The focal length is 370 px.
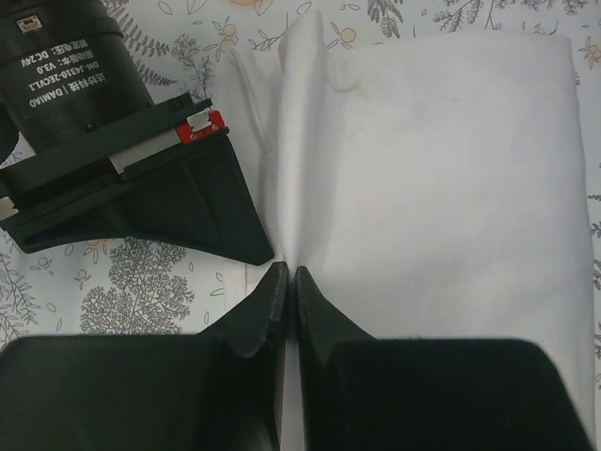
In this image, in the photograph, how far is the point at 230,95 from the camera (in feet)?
0.762

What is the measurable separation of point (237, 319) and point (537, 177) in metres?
0.153

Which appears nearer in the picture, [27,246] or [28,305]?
[27,246]

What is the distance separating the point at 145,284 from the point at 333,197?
0.133 metres

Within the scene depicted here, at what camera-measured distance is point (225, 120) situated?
231 mm

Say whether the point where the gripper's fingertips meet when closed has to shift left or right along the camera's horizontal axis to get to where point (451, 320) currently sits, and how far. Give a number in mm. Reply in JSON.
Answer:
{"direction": "right", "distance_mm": 73}

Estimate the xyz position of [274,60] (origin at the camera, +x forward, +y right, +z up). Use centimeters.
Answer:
(23.2, -1.2, 10.6)

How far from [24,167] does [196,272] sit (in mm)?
114

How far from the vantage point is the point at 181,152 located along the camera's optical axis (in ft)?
0.506

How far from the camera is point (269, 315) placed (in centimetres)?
9.1

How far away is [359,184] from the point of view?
181 millimetres

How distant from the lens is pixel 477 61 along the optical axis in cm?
17.7

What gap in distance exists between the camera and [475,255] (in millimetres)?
164

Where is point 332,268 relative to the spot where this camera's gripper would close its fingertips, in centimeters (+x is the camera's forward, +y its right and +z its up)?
(2.9, 2.1, -0.1)

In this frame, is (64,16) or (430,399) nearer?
(430,399)

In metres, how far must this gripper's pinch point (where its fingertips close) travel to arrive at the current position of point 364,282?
0.043

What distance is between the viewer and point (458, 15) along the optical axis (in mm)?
225

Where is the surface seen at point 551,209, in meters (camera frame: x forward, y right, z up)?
(0.164, 0.116, 0.009)

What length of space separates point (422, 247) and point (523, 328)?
5.6 cm

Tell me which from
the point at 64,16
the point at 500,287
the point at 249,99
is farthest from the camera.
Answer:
the point at 249,99

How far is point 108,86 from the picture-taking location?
14.8 centimetres

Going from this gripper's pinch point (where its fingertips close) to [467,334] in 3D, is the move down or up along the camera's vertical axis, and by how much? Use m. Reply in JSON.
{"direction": "down", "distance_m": 0.029}

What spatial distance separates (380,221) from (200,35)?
169 mm

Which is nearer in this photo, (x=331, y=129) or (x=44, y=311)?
(x=331, y=129)

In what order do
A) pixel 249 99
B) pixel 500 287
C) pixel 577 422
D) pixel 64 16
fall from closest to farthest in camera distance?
1. pixel 577 422
2. pixel 64 16
3. pixel 500 287
4. pixel 249 99

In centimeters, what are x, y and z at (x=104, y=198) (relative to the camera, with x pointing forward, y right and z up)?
(14.8, -7.6, 1.2)

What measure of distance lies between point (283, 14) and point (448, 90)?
121 mm
